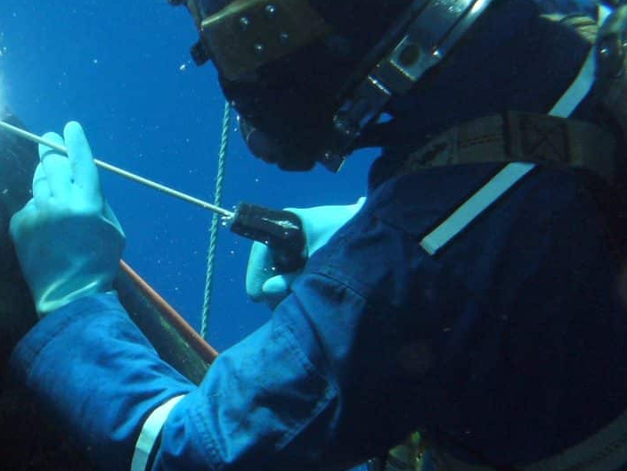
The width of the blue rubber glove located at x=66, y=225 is 10.6 centimetres.
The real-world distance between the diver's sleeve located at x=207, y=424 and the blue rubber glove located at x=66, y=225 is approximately 24.8 centimetres.
